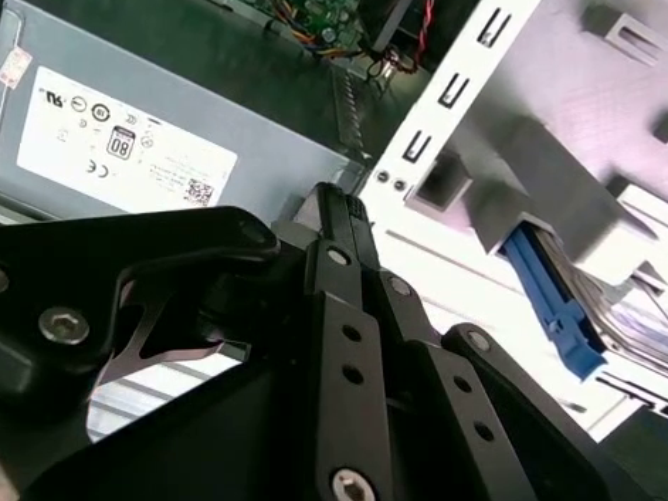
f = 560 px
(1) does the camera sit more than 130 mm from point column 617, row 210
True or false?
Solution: true
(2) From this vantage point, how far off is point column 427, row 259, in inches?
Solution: ~16.8 in
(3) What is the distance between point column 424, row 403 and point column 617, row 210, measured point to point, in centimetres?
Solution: ~20.0 cm
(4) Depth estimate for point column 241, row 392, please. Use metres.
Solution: ~0.082 m
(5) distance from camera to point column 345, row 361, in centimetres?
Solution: ~8.7 cm
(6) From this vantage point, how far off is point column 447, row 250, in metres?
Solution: ~0.424 m
